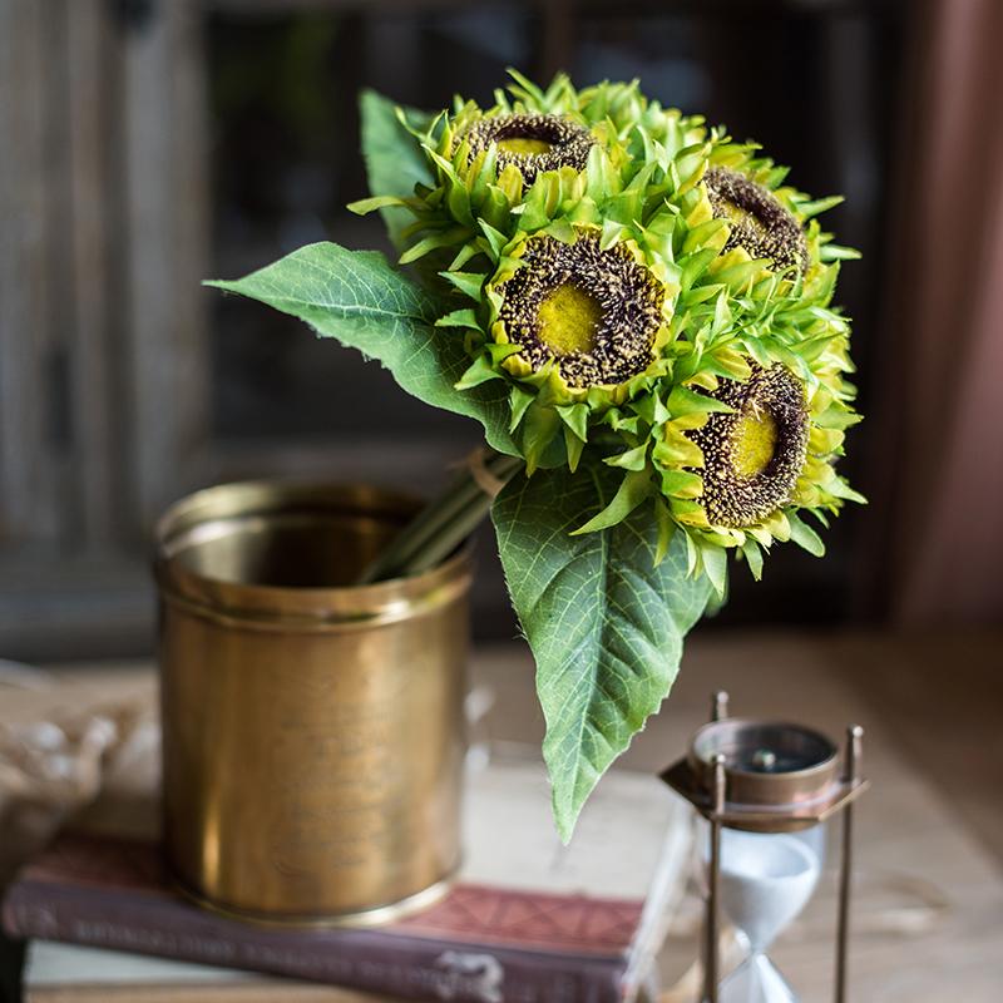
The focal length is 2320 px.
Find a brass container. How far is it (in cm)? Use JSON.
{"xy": [306, 705], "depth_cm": 76.5}
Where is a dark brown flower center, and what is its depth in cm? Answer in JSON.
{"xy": [583, 310], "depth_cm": 65.7}
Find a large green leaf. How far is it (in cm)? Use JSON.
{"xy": [593, 618], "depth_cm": 68.4}
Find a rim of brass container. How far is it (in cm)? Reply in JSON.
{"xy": [294, 598], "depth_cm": 75.2}
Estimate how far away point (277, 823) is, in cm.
77.9
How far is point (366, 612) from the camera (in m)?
0.757
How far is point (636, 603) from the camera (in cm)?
68.8
